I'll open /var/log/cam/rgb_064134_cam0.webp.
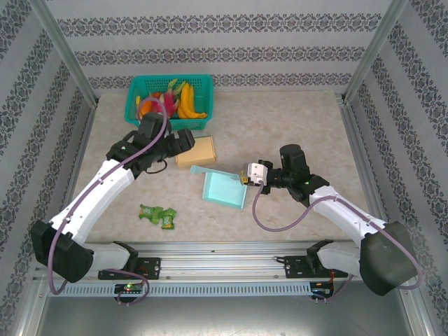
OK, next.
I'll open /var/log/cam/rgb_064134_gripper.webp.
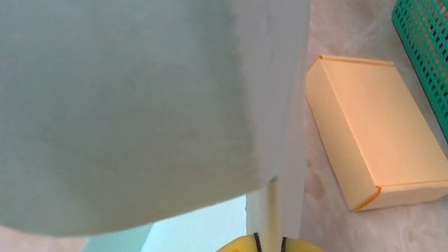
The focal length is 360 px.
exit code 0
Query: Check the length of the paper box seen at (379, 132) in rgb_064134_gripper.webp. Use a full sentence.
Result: In real life, the paper box seen at (379, 132) in rgb_064134_gripper.webp is about 15.5 centimetres long.
